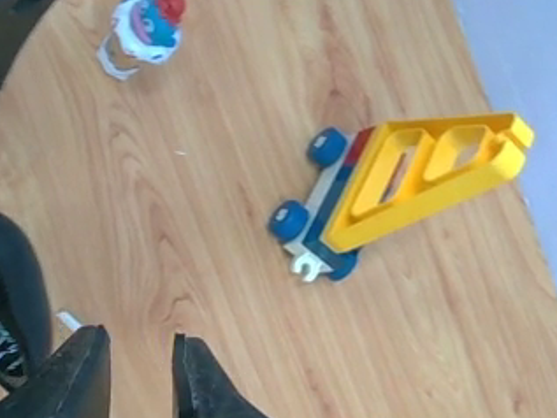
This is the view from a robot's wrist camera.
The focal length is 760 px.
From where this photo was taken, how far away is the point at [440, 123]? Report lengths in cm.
46.4 centimetres
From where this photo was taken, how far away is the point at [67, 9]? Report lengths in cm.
46.2 centimetres
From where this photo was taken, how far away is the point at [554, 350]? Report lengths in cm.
66.4 centimetres
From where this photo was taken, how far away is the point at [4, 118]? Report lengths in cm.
42.8 centimetres
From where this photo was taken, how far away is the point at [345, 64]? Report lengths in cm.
58.3 centimetres
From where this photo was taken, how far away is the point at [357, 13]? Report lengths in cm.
59.9 centimetres
